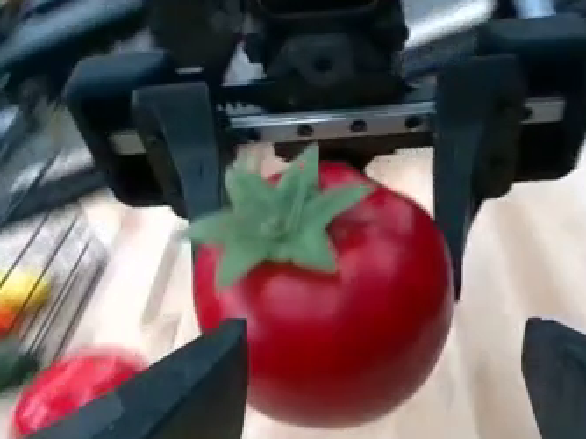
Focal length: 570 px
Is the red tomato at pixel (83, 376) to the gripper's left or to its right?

To center on the red tomato at pixel (83, 376), the arm must translate left.

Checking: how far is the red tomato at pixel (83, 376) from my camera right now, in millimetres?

Along the camera's viewing axis, the red tomato at pixel (83, 376) is 357 mm out.

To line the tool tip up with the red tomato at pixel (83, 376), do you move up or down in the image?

To be aimed dead at the red tomato at pixel (83, 376), I should move in my camera view down.

